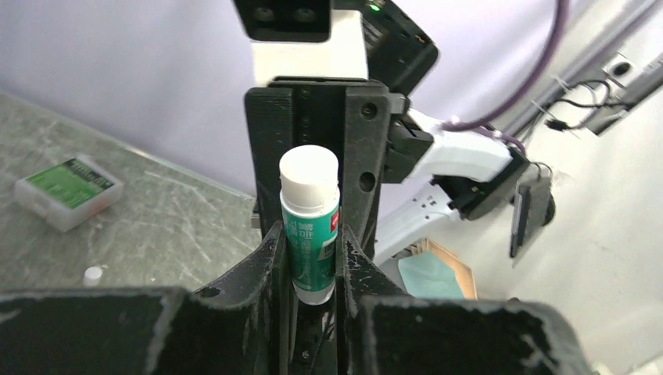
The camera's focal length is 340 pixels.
**Say how far the green label at (69,191) is from the spot at pixel (253,273). (Unit: centimetres) Number only.**
54.5

**Which of the two, the spot at pixel (372,119) or the spot at pixel (96,249), is further from the camera?**
spot at pixel (96,249)

**How far back from the lens is the stick at (310,234) in centimetres? Number only.**
10.9

**Depth of the green label at (69,191) from the viewer in centimetres? Number only.**
49.2

**What depth would a depth sensor at the camera report for the spot at pixel (156,89) in centimetres? Number only.**
65.3

**Camera-to-spot at pixel (253,273) range in centimetres? Number only.**
8.8

**Would you say the spot at pixel (374,111) sits under 10 cm away from the camera?**
Nope

